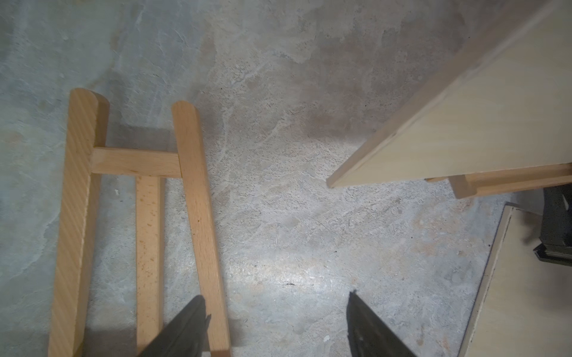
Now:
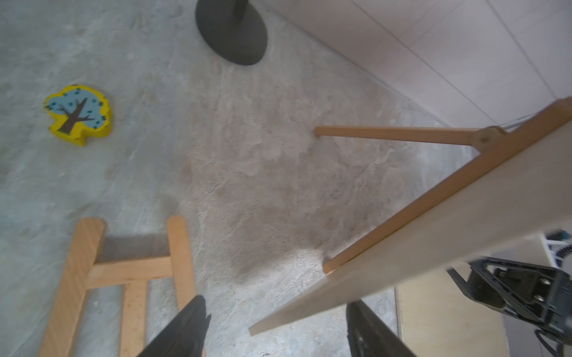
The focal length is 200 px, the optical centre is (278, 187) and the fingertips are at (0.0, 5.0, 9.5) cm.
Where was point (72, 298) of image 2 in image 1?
[78, 178]
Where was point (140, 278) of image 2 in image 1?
[145, 172]
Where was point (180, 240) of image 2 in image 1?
[190, 135]
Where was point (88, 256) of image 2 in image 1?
[87, 136]
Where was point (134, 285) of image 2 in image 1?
[145, 180]
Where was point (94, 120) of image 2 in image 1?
out of view
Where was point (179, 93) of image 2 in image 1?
out of view
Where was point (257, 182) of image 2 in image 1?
[308, 73]
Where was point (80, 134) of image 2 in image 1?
out of view
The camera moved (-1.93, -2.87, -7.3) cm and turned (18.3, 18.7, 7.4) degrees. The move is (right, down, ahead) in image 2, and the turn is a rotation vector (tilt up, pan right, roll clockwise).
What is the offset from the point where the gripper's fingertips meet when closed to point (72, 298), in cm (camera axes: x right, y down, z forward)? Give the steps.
In image 1: (78, 178)
Lens distortion: small
Without the rotation = (78, 178) rotated by (-18.3, -18.7, -7.4) degrees = (-153, 312)
Shift in x = -153 - 72 = -225 px
Pixels from centre = -153 - 278 = -431 px
Depth = (focal length · move right - pixels from centre · move ahead) / shift = (200 · (-1.93) - (-431) · (-7.3)) / (-225) = (-386 - 3146.3) / (-225) = -3532.3 / (-225) = 15.7 cm
Right of the camera ≈ -16.2 cm
Down from the camera ≈ 8.2 cm
From the fingertips = (right, down, depth) - fingertips = (-16.2, 8.2, 15.7) - (0.0, 5.0, 9.5) = (-16.2, 3.2, 6.2) cm
If I closed now, would that point be between the fingertips? no
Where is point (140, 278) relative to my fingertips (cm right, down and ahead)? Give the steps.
In image 1: (145, 172)
Lens distortion: small
Without the rotation = (145, 172) rotated by (-18.3, -18.7, -7.4) degrees = (10, 275)
Shift in x = 10 - 140 = -130 px
Pixels from centre = 10 - 278 = -268 px
Depth = (focal length · move right - pixels from centre · move ahead) / shift = (200 · (-1.93) - (-268) · (-7.3)) / (-130) = (-386 - 1956.4) / (-130) = -2342.4 / (-130) = 18.0 cm
Right of the camera ≈ -12.3 cm
Down from the camera ≈ 7.7 cm
From the fingertips = (right, down, depth) - fingertips = (-12.3, 7.7, 18.0) - (0.0, 5.0, 9.5) = (-12.3, 2.7, 8.5) cm
If I closed now, would that point be between the fingertips? no
